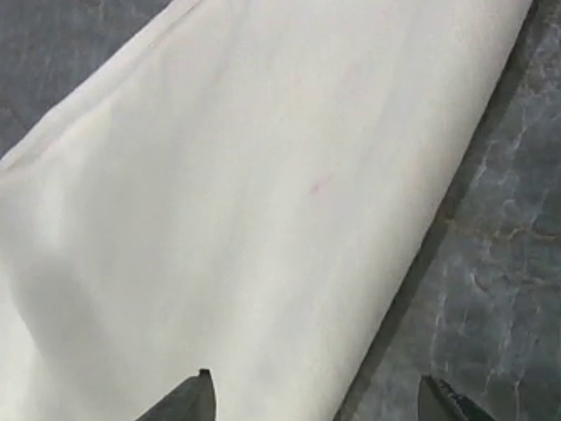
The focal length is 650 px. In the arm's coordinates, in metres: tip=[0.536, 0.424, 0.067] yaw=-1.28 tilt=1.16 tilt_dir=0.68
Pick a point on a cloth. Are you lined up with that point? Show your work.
Cloth: pixel (218, 208)
Going straight down, the gripper lands at: (427, 391)
Offset right in the image: about -0.090 m
Offset up in the image: about 0.071 m
Image right, in the arm's axes = (cos(yaw), sin(yaw)) = (cos(-1.28), sin(-1.28)) = (0.287, -0.958)
Image up, in the arm's axes = (-sin(yaw), cos(yaw)) = (0.958, 0.287)
Move = offset right * image right + offset up * image up = -0.090 * (0.287, -0.958) + 0.071 * (0.958, 0.287) = (0.042, 0.107) m
Goal = tip + move = (0.536, 0.424) + (0.042, 0.107) = (0.578, 0.531) m
Length of the move = sqrt(0.042^2 + 0.107^2) = 0.115 m
Lined up (within 0.02 m)? 0.115 >= 0.02, so no
